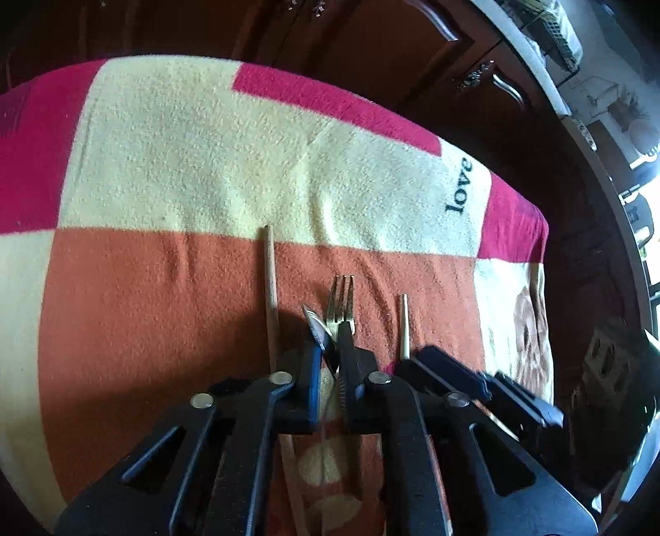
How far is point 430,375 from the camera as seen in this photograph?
122mm

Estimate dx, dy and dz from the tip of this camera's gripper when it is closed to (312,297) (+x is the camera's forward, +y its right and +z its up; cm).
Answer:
(1.4, -0.8, 1.8)

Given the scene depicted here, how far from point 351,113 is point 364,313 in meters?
0.129

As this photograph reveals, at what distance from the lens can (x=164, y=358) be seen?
0.099 m

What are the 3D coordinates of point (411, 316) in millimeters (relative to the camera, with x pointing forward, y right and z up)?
(174, 61, -34)

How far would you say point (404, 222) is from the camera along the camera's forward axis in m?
0.184

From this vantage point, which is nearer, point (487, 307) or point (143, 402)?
point (143, 402)

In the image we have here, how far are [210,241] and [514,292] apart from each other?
0.345 metres

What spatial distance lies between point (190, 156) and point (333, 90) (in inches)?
3.79

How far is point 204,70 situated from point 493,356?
0.335 meters

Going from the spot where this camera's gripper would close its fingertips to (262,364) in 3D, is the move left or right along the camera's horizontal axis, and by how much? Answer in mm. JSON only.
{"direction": "left", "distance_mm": 32}

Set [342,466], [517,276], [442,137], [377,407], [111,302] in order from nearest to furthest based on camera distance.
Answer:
1. [377,407]
2. [111,302]
3. [342,466]
4. [517,276]
5. [442,137]

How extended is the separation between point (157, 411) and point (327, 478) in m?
0.099

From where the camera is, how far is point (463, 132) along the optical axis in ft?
1.978

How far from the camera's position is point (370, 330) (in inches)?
6.09

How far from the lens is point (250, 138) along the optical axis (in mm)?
124

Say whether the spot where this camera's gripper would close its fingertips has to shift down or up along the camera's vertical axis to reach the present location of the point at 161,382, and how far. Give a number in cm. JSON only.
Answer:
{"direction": "down", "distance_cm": 2.0}

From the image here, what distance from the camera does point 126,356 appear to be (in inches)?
3.52

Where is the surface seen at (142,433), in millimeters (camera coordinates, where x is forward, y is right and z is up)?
(80, -89, -80)

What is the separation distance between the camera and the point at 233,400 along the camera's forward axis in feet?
0.242

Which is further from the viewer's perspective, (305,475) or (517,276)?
(517,276)

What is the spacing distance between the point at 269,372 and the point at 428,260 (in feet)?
0.488

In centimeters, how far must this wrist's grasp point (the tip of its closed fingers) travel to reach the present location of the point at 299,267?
4.2

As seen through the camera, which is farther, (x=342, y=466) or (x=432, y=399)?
(x=342, y=466)

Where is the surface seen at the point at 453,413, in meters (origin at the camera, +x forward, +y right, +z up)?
(0.060, 0.038, -0.043)

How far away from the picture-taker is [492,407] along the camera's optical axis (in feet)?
0.426

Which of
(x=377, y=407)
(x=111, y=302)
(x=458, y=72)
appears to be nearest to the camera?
(x=377, y=407)
